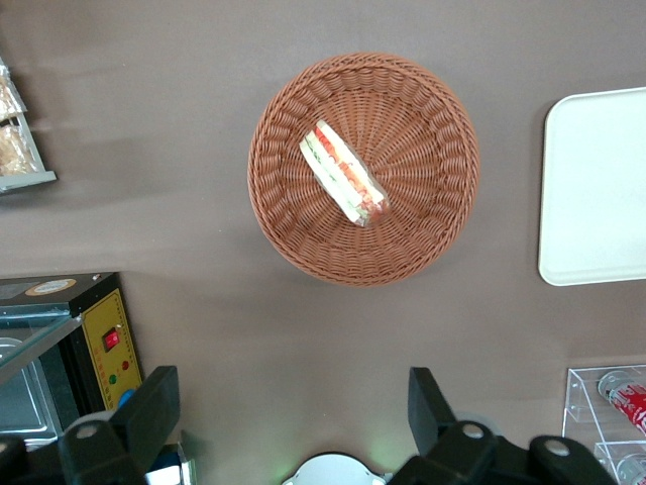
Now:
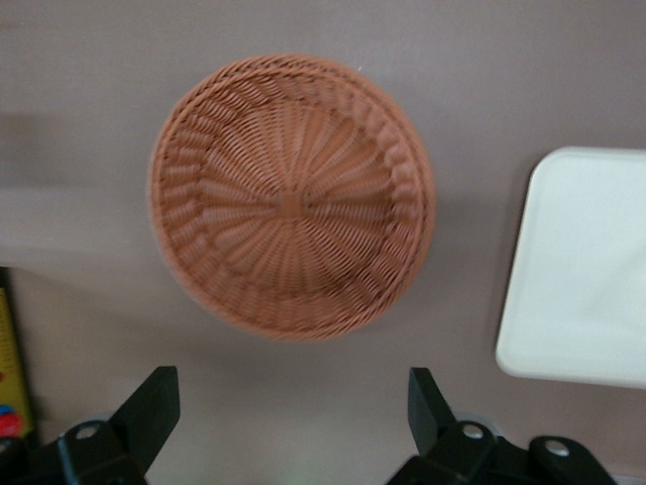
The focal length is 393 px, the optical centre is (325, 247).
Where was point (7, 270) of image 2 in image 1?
[119, 274]
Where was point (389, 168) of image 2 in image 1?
[435, 131]
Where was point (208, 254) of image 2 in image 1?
[296, 226]
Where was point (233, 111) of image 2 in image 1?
[306, 106]
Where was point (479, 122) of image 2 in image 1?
[499, 86]
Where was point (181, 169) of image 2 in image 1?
[269, 158]
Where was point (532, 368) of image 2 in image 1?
[570, 279]
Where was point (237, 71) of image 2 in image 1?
[314, 72]
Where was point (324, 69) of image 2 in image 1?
[381, 60]
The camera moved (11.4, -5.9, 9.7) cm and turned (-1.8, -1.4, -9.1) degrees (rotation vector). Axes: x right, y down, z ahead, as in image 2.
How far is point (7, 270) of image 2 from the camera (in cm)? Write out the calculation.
In image 1: (119, 274)
Lens distortion: small
With the camera's turn undone = (119, 274) rotated by (1.8, 1.4, 9.1) degrees = (130, 230)
Disparity in x = 130 − 7 = 123 px
Pixels from centre = 130 − 325 = -195 px
Depth = (focal length × move right − pixels from centre × move ahead) ÷ disparity = (393 × 11.4 − (-195) × 9.7) ÷ 123 = (4480.2 − (-1891.5)) ÷ 123 = 6371.7 ÷ 123 = 51.8 cm
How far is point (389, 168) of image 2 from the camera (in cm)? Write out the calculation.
In image 1: (435, 131)
Lens distortion: small
With the camera's turn undone = (435, 131) rotated by (1.8, 1.4, 9.1) degrees = (465, 137)
Disparity in x = 465 − 389 = 76 px
Pixels from centre = 465 − 325 = 140 px
Depth = (focal length × move right − pixels from centre × move ahead) ÷ disparity = (393 × 11.4 − 140 × 9.7) ÷ 76 = (4480.2 − 1358) ÷ 76 = 3122.2 ÷ 76 = 41.1 cm
